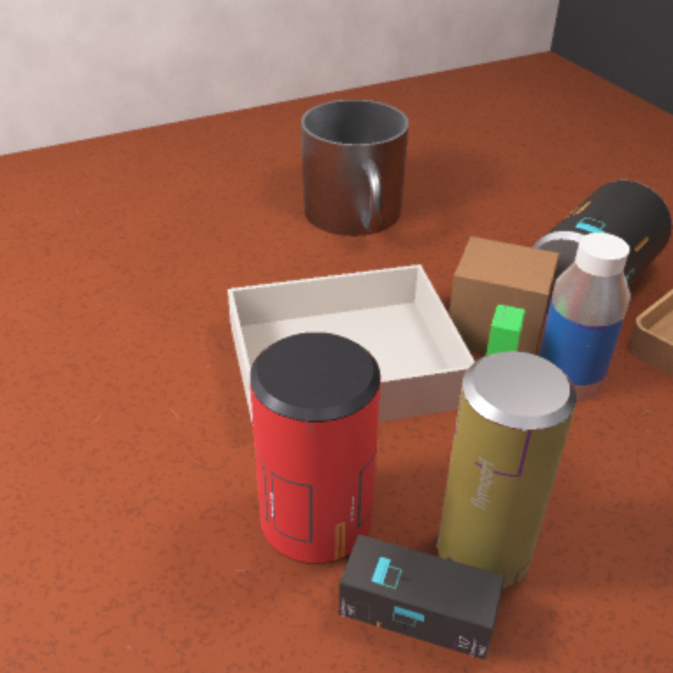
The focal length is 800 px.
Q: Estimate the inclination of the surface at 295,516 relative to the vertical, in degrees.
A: 0
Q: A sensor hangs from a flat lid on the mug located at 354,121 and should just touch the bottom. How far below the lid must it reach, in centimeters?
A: 8.4
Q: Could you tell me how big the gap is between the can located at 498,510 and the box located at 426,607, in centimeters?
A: 0.5
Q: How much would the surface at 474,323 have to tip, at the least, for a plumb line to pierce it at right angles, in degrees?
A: 90
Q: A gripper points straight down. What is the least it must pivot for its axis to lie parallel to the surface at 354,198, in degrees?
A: 1
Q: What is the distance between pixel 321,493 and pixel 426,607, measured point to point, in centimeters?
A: 7.7
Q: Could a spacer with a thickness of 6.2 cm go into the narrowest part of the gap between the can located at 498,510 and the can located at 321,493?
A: No
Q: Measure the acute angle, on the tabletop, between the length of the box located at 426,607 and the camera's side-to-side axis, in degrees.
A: 19
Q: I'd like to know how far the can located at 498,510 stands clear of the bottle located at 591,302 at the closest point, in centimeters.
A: 12.3
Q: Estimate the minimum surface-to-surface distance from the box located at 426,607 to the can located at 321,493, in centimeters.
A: 0.6
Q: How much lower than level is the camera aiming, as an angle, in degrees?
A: 39
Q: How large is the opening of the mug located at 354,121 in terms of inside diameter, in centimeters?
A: 8.8
